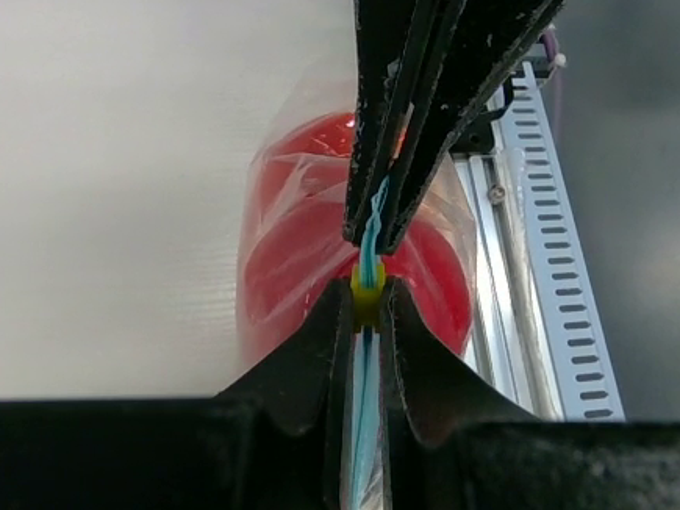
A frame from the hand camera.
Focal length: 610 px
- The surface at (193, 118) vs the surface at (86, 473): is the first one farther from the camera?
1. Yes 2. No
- 1. Yes
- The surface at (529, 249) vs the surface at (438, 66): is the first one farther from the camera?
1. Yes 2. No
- 1. Yes
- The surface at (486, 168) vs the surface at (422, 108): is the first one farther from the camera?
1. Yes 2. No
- 1. Yes
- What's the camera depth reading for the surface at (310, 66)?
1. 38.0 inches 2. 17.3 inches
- 2. 17.3 inches
